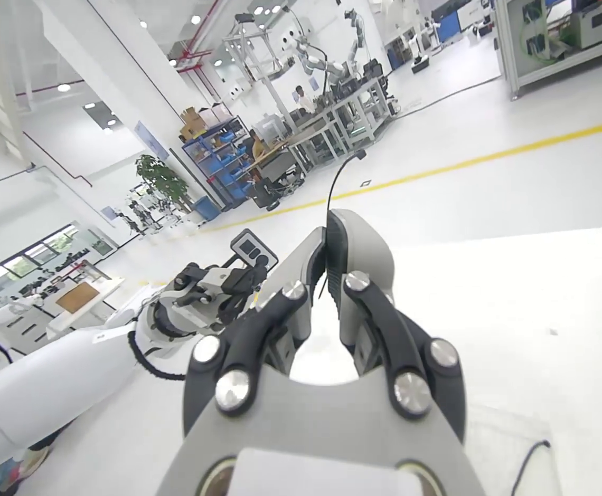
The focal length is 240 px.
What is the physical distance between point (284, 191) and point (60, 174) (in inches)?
216.64

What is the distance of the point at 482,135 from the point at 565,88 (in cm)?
73.9

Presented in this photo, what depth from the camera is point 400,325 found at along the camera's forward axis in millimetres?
73

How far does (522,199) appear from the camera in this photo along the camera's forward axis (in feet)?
3.99

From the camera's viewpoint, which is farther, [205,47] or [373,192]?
[205,47]

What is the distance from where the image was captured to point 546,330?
27.3cm

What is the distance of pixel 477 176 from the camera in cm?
158.7

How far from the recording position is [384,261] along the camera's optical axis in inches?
3.68

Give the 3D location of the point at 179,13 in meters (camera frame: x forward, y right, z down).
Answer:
(4.697, -2.498, -4.879)

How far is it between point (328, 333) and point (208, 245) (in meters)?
4.08

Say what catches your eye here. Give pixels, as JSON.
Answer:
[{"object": "black zip tie", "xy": [332, 185]}]

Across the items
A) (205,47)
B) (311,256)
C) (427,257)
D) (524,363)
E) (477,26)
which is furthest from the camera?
(205,47)

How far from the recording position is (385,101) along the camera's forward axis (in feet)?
11.82

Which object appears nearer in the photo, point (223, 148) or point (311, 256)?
point (311, 256)

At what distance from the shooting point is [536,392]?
0.24m

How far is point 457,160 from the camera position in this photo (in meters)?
1.88

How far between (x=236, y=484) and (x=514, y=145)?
7.913 feet

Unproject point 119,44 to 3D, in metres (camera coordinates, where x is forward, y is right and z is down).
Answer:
(4.137, -3.160, -3.596)
